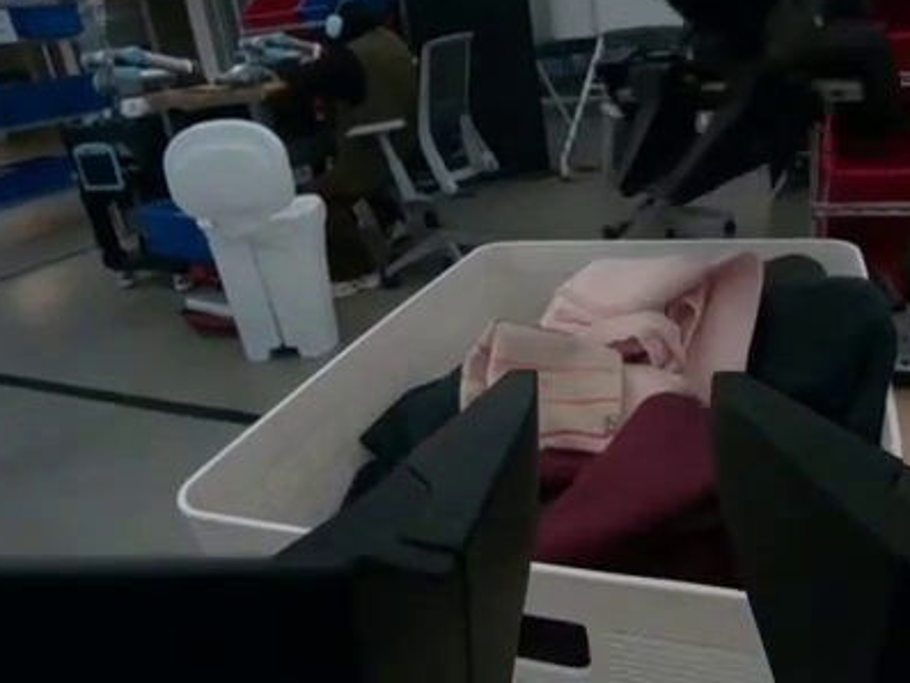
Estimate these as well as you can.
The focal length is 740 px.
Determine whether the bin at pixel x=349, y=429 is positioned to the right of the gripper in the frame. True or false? false
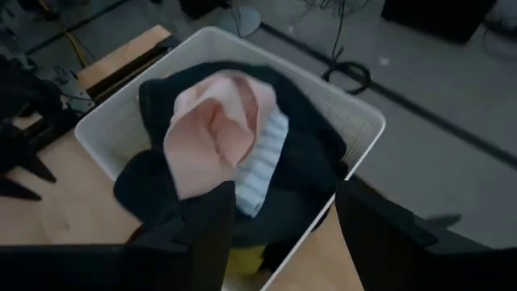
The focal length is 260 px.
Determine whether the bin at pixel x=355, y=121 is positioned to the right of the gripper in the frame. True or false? true
